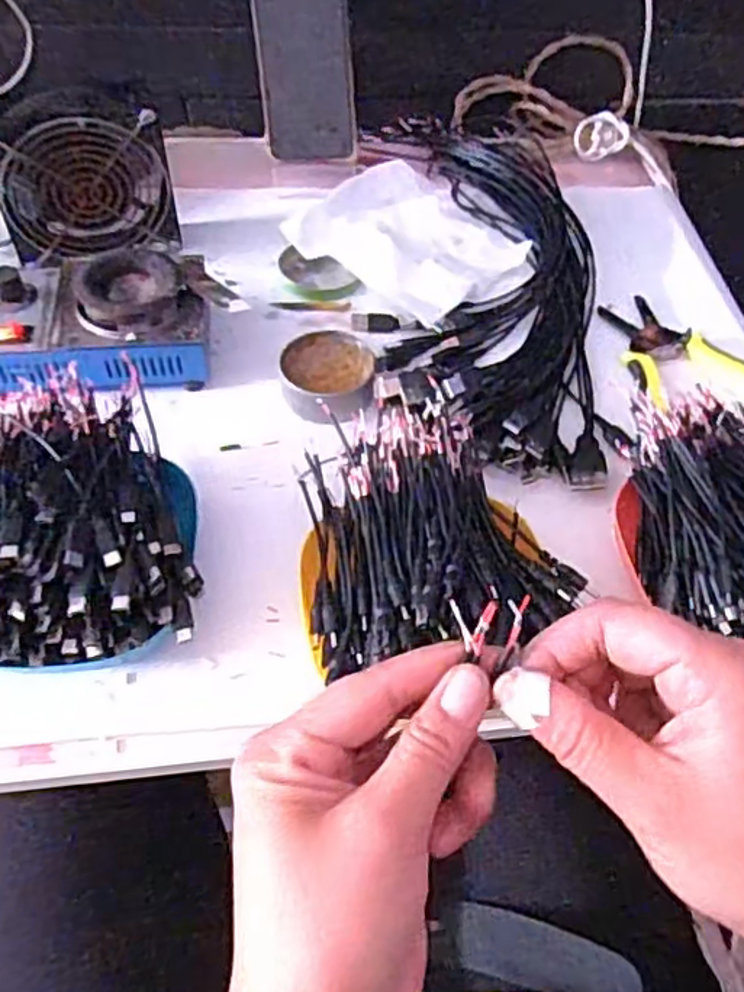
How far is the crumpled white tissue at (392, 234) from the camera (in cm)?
66.3
